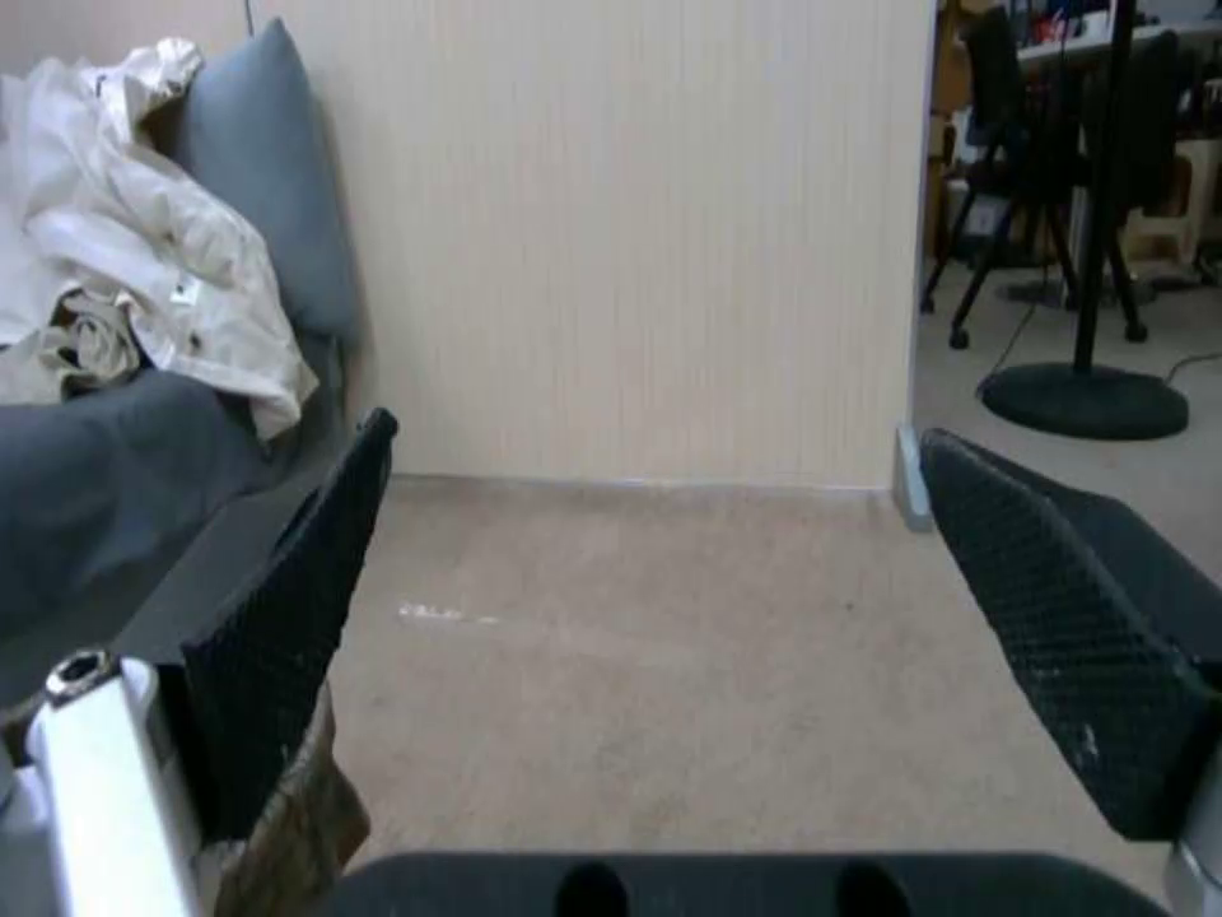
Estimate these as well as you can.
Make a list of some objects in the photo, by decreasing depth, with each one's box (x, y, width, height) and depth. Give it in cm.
1. black office chair: [922, 8, 164, 341]; 186.1 cm
2. black office chair: [1083, 32, 100, 311]; 165.2 cm
3. black round stand: [980, 363, 209, 78]; 137.4 cm
4. gray cushion: [149, 19, 209, 322]; 112.8 cm
5. white crumpled jacket: [0, 39, 317, 400]; 106.4 cm
6. gray sofa: [0, 20, 358, 688]; 89.0 cm

